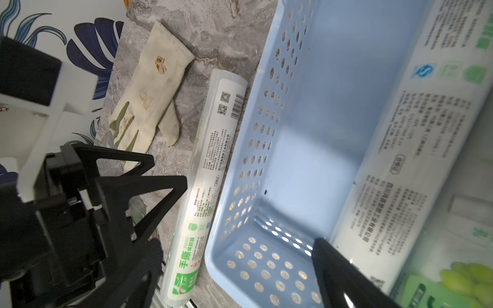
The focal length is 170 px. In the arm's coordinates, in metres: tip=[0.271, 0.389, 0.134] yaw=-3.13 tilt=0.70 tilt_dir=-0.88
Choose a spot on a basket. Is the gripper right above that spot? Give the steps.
Basket: pixel (320, 106)
Where the gripper would land: (290, 204)
Gap right in the image ≈ 0.034 m
Gap up in the image ≈ 0.105 m
Image right, in the arm's axes = (cos(yaw), sin(yaw)) = (cos(-3.13), sin(-3.13)) = (-1.000, -0.012)
Image up, in the arm's axes = (-sin(yaw), cos(yaw)) = (0.012, -1.000)
Move = gap right · image right + gap up · image up = 0.034 · (-1.000, -0.012) + 0.105 · (0.012, -1.000) = (-0.033, -0.105) m
Target = tip + move = (0.271, 0.389) + (-0.033, -0.105) = (0.238, 0.284) m
Distance to move = √((-0.033)² + (-0.105)²) = 0.110 m
Lined up (within 0.02 m)? 0.110 ≥ 0.02, so no
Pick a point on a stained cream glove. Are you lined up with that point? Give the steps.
Stained cream glove: pixel (149, 101)
Where the gripper would land: (290, 204)
Gap right in the image ≈ -0.253 m
Gap up in the image ≈ 0.150 m
Image right, in the arm's axes = (cos(yaw), sin(yaw)) = (cos(-3.13), sin(-3.13)) = (-1.000, -0.012)
Image up, in the arm's axes = (-sin(yaw), cos(yaw)) = (0.012, -1.000)
Move = gap right · image right + gap up · image up = -0.253 · (-1.000, -0.012) + 0.150 · (0.012, -1.000) = (0.255, -0.147) m
Target = tip + move = (0.271, 0.389) + (0.255, -0.147) = (0.526, 0.242) m
Distance to move = √(0.255² + (-0.147)²) = 0.294 m
Lined up (within 0.02 m)? 0.294 ≥ 0.02, so no
